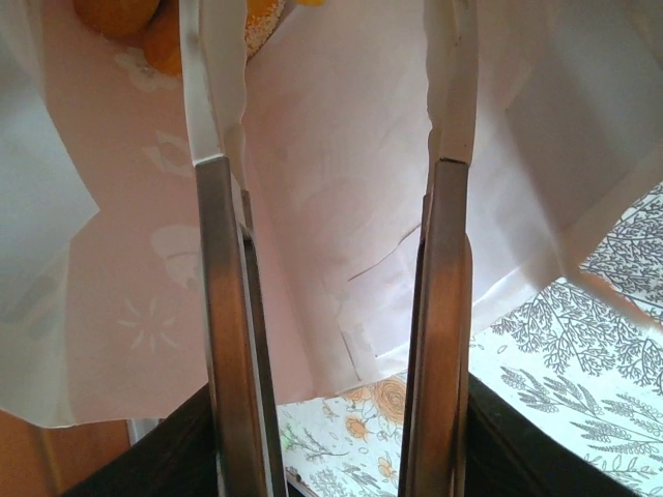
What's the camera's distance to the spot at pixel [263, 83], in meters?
Estimated at 0.257 m.
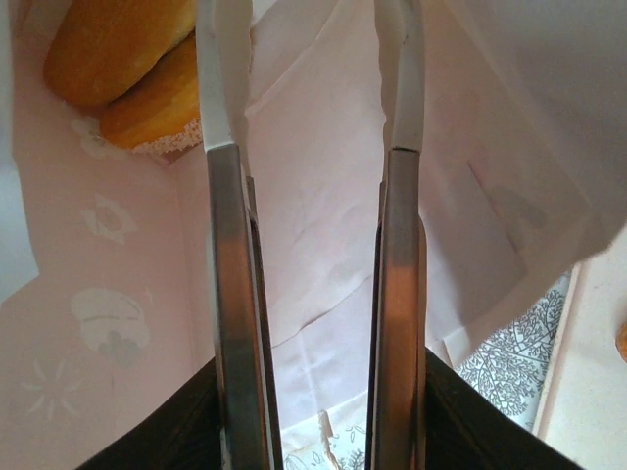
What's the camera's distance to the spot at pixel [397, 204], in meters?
Estimated at 0.082 m.
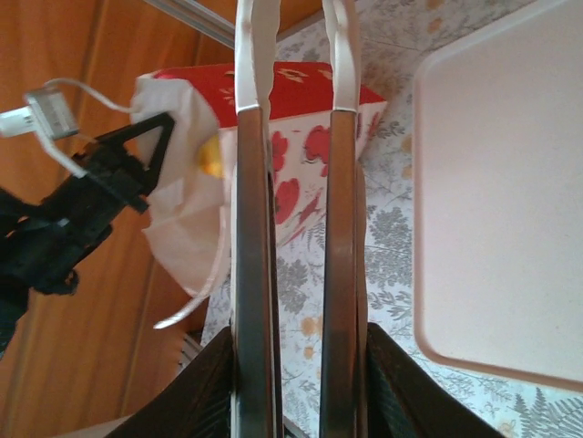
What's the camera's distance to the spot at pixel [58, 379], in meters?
Estimated at 0.709 m.
